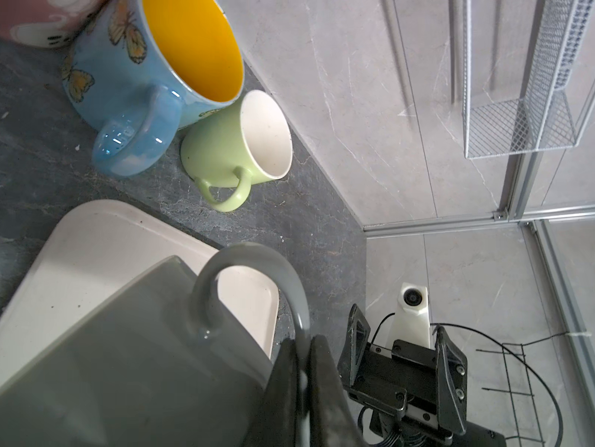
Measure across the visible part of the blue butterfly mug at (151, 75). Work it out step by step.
Actual span ≈ 13.3 cm
Edges: (74, 106), (236, 43)
Span in the image = √((236 - 74)² + (106 - 43)²) = 174 px
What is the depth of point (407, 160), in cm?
59.7
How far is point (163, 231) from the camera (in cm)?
24.4
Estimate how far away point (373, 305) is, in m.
0.82
